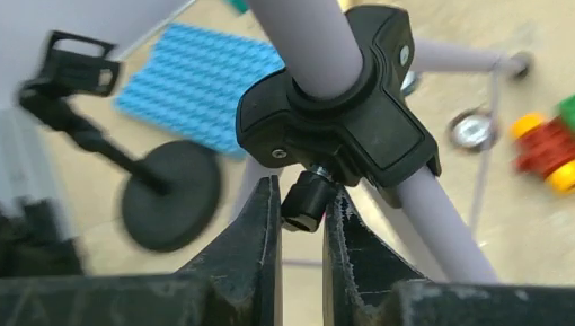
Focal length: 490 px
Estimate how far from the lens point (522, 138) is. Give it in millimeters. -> about 355 millimeters
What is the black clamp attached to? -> A pale grey tube
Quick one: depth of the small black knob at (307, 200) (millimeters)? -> about 122 millimeters
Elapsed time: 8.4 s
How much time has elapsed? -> 8.4 seconds
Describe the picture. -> Two dark gripper fingers reach toward a black clamp with a small cylindrical piece on a pale tube, above a light surface with a blue bumpy mat, a black stand with a round base and some colorful items.
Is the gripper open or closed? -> The gripper is partly open, with a gap between its fingers.
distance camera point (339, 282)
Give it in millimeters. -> about 78 millimeters
